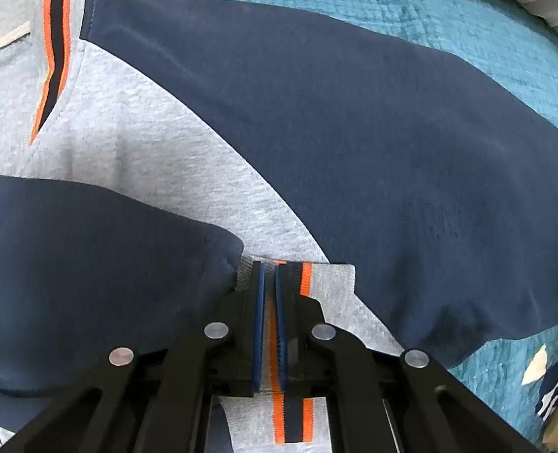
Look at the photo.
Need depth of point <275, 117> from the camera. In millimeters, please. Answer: 105 millimeters
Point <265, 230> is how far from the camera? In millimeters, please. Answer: 103 millimeters
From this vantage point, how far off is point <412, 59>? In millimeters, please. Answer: 112 millimeters
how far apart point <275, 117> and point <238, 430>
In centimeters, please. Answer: 11.9 centimeters
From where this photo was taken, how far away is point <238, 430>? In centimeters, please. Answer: 9.6 centimeters
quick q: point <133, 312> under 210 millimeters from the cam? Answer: Yes
